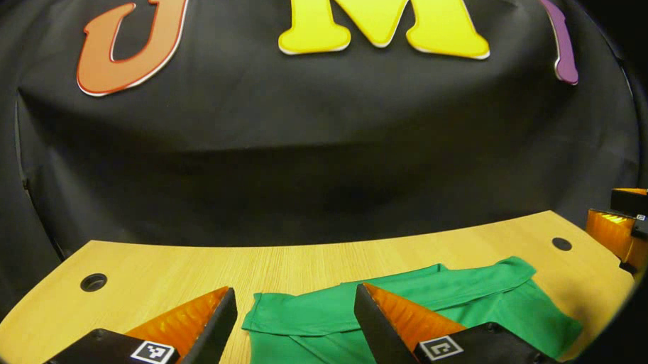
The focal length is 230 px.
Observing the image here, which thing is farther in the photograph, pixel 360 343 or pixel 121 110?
pixel 121 110

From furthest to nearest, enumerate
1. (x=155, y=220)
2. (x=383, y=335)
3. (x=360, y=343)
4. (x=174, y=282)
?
(x=155, y=220) → (x=174, y=282) → (x=360, y=343) → (x=383, y=335)

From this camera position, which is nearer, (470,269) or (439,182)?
(470,269)

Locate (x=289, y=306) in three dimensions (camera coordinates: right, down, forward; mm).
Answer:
(-36, 167, 230)

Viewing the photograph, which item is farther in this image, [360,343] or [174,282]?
[174,282]

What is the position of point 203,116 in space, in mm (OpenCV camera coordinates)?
(-180, -121, 303)

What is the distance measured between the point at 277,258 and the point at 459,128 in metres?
0.42

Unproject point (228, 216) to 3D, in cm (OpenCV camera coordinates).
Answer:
(-16.6, 6.6, 36.6)

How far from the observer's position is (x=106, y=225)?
0.32 metres

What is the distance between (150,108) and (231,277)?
13.55 inches

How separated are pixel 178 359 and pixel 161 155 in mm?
379

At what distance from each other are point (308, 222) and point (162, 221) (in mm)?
284

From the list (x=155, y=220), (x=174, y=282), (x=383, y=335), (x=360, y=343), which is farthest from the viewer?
(x=155, y=220)

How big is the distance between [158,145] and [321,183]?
11.12 inches

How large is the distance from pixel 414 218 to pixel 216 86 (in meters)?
0.42

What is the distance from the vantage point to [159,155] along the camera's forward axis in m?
0.32

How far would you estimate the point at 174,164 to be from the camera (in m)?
0.33

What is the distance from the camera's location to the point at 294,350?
17.3 centimetres

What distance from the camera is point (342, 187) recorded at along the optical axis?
36.7 centimetres

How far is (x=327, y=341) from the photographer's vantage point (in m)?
0.18

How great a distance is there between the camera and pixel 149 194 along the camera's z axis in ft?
1.10

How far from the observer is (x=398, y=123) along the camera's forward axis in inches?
13.43

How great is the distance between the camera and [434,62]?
321 mm
